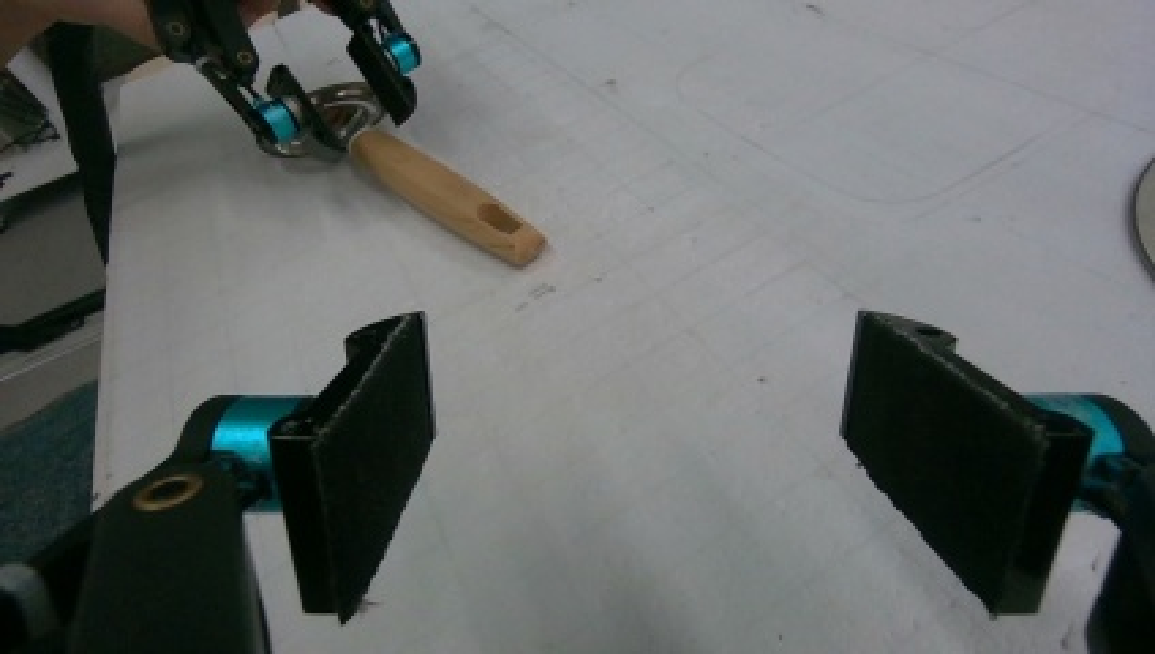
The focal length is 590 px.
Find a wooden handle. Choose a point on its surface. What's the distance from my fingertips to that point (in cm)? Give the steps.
Where the fingertips would meet: pixel (624, 360), depth ≈ 11.2 cm
Wooden handle: pixel (434, 189), depth ≈ 24.4 cm
Ahead = object depth - fingertip depth = 24.4 - 11.2 = 13.2 cm
Right of the fingertips ≈ -6.8 cm
Down from the fingertips ≈ -6.3 cm
Total distance = √(ahead² + right² + down²) = √(13.2² + (-6.8)² + (-6.3)²) = 16.1 cm
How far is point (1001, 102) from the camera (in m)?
0.23
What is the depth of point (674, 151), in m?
0.26
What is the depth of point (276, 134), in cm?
24.2
